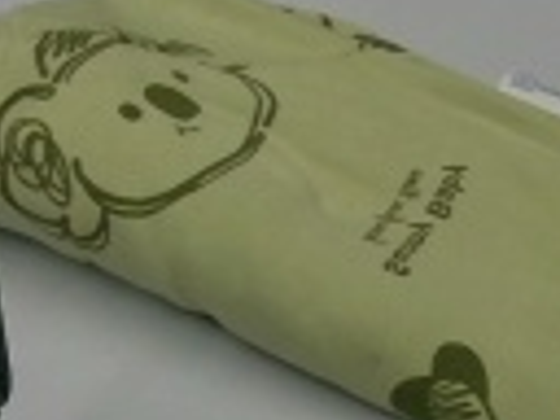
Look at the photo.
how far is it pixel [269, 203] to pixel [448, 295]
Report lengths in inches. About 2.0 inches.
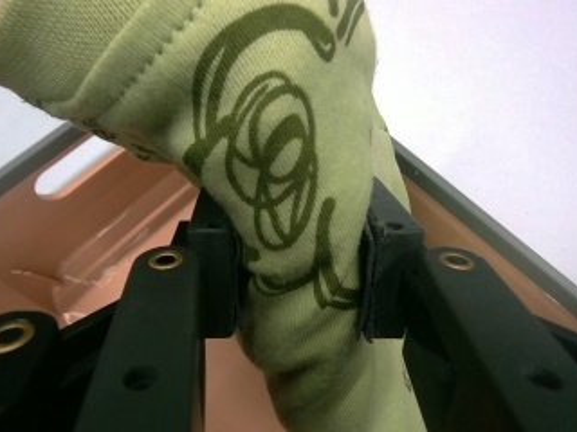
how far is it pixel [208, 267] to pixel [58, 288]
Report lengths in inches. About 7.8 inches.
